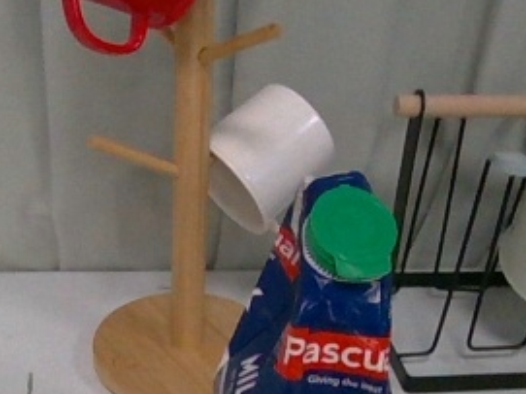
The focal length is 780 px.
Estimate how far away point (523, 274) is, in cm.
47.7
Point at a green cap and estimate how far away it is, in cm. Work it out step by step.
Position in the image: (354, 229)
Opposite edges: (308, 225), (395, 242)
Apparent size = sqrt((395 - 308)^2 + (242 - 225)^2) = 89 px
Real size ≈ 2.9 cm
Depth = focal length * real size / apparent size = 780 * 2.9 / 89 = 25.4 cm
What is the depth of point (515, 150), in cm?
55.4
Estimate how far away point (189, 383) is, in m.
0.490
